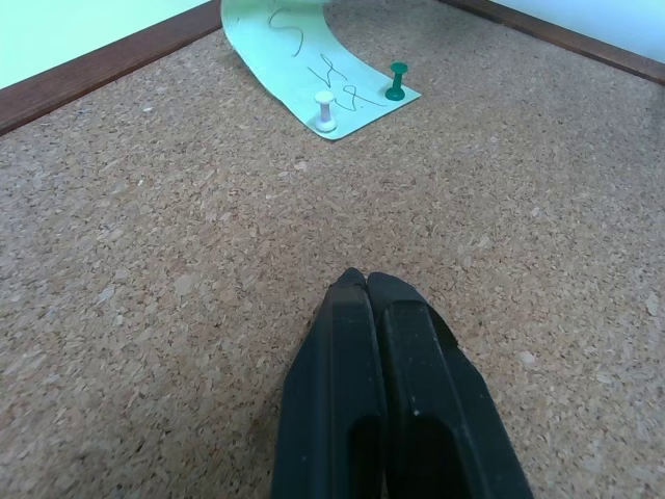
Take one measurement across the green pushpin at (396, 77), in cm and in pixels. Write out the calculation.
True span ~ 1.4 cm
Opposite edges: (394, 100), (398, 62)
Span in pixels = sqrt((398 - 394)**2 + (100 - 62)**2) = 38 px
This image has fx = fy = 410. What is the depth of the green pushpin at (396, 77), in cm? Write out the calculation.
Distance from the camera = focal length * true span / span in pixels = 410 * 1.4 / 38 = 15.1 cm
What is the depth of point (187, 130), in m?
0.14
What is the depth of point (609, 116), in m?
0.17
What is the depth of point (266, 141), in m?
0.14
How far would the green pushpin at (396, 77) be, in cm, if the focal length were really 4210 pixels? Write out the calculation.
Distance from the camera = focal length * true span / span in pixels = 4210 * 1.4 / 38 = 155.1 cm
